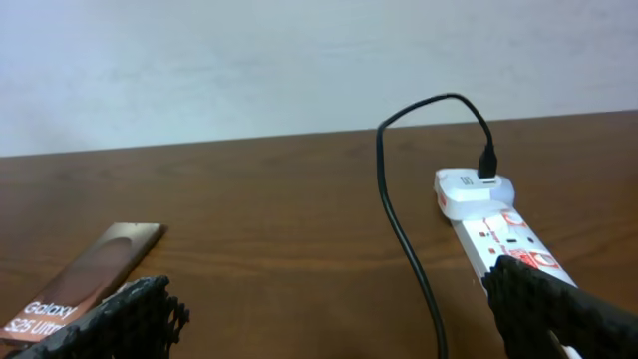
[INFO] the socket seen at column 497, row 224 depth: 31.7 centimetres
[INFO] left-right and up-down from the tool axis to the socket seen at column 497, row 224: 17.8 centimetres to the right / 10.2 centimetres down
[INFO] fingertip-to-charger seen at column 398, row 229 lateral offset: 4.7 centimetres to the right
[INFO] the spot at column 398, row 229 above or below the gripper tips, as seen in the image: above
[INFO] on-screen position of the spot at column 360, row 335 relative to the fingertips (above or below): below
